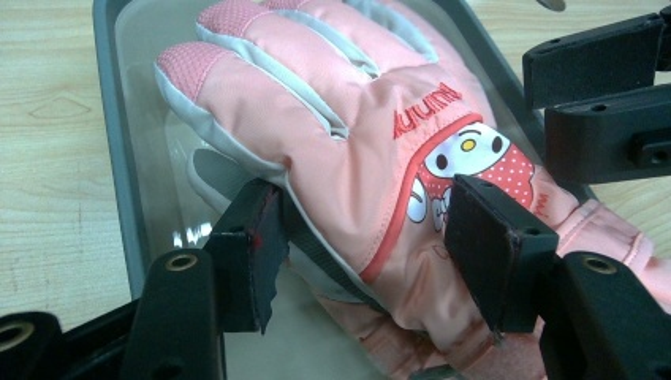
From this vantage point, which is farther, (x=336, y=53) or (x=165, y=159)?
(x=165, y=159)

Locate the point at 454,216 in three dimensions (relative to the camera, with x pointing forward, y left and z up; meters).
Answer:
(0.085, -0.029, -0.006)

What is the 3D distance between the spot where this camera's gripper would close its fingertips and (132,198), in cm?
7.7

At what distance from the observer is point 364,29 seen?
0.341ft

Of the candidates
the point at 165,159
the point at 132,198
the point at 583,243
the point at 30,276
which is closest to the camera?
the point at 583,243

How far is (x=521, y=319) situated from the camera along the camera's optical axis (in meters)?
0.068

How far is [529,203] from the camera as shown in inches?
3.55

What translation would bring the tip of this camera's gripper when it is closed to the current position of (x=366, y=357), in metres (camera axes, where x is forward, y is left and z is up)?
(0.076, -0.007, -0.085)

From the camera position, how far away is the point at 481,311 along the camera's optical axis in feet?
0.246

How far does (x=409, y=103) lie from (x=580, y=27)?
1.476 ft

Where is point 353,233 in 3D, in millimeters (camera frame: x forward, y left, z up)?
(82, -4, -10)

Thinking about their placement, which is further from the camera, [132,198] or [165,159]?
[165,159]

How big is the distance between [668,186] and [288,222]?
38.9 cm

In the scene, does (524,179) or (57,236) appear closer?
(524,179)

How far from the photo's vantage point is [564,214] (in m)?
0.086

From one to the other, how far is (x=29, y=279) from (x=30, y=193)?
0.048m

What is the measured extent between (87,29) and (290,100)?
9.60 inches

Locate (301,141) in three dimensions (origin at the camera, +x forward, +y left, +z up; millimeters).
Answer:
(83, 8, 12)

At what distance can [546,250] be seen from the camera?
0.063 m

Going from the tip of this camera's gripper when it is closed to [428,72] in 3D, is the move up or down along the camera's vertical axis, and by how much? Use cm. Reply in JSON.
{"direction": "up", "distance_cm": 4.1}

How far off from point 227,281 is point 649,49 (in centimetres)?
14.9

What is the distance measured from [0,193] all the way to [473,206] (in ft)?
0.774

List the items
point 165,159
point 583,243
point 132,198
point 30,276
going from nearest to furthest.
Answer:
point 583,243, point 132,198, point 30,276, point 165,159

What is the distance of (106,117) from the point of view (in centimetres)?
12.4

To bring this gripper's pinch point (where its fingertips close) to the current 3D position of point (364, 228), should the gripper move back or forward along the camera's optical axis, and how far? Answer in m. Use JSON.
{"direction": "back", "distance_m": 0.032}

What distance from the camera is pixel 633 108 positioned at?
84mm

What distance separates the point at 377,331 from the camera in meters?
0.112
